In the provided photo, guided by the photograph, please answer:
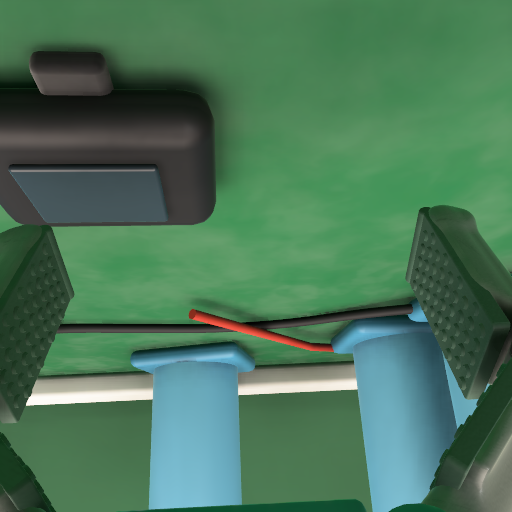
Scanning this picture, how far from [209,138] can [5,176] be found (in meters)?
0.071

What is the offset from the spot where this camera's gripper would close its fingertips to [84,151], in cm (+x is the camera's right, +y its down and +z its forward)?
(-4.9, -3.1, 1.8)

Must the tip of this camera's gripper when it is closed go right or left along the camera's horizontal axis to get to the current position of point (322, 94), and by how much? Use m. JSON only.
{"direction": "right", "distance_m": 0.028}

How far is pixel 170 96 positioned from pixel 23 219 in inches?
3.33

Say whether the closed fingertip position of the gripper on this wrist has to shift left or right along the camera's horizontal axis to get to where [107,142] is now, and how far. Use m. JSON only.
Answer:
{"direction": "left", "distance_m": 0.041}

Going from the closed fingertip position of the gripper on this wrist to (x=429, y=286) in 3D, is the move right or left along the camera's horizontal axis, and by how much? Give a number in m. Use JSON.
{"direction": "right", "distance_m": 0.049}

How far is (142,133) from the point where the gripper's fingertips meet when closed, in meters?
0.050

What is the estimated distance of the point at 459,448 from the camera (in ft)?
0.244

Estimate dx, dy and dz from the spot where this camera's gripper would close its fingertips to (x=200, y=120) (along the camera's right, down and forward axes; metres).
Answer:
(-0.013, -0.041, 0.017)

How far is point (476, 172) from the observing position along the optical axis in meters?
0.219

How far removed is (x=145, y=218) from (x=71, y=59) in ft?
0.216

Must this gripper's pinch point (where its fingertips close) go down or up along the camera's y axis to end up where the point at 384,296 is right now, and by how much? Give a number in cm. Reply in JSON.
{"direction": "down", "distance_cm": 3.3}

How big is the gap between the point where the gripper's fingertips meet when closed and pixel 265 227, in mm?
124

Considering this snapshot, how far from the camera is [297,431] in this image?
71.2cm

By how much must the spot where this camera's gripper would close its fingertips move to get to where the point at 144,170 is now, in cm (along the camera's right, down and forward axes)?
(-3.2, -2.7, 2.4)

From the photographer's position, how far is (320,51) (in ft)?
0.491

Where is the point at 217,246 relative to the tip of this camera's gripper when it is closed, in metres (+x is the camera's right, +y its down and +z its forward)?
(-0.017, -0.004, 0.143)

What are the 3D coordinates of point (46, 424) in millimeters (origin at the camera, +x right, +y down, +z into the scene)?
(-308, 248, 718)

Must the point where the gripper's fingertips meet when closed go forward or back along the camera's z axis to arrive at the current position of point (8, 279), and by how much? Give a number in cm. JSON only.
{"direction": "back", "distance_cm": 2.7}

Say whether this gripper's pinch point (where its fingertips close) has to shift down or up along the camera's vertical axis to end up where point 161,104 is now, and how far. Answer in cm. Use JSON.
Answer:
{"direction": "up", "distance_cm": 4.5}
